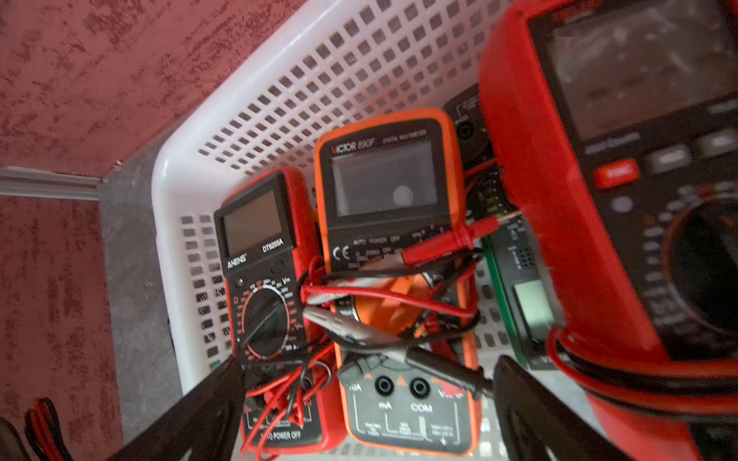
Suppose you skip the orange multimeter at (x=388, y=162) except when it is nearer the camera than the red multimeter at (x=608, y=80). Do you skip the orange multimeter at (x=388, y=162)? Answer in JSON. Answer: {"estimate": "yes"}
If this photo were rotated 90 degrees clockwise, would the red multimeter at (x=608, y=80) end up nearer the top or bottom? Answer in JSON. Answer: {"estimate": "bottom"}
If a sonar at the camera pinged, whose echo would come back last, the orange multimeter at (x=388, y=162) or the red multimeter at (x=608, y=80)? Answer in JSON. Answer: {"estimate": "the orange multimeter"}
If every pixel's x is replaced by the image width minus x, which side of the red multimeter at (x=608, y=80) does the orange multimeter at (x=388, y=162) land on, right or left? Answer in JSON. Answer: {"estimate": "right"}
